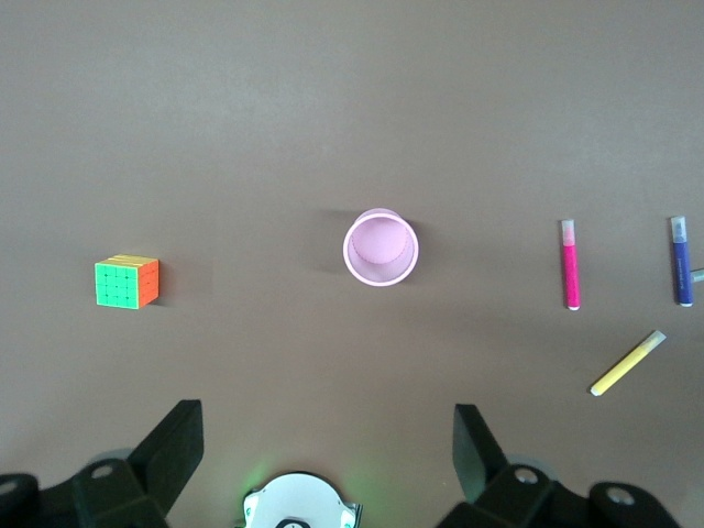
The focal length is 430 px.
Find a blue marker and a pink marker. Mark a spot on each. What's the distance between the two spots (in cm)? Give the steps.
Blue marker: at (683, 274), depth ≈ 59.3 cm
Pink marker: at (570, 264), depth ≈ 59.9 cm
Offset across the image ≈ 15.8 cm
Depth offset = 59.9 - 59.3 = 0.6 cm
Straight-line distance = √(offset across the image² + depth offset²) = √(15.8² + 0.6²) = 15.8 cm
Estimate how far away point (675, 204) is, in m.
0.581
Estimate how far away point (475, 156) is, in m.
0.578
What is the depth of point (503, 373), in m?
0.650
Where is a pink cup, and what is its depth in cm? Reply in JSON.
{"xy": [380, 250], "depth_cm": 60.4}
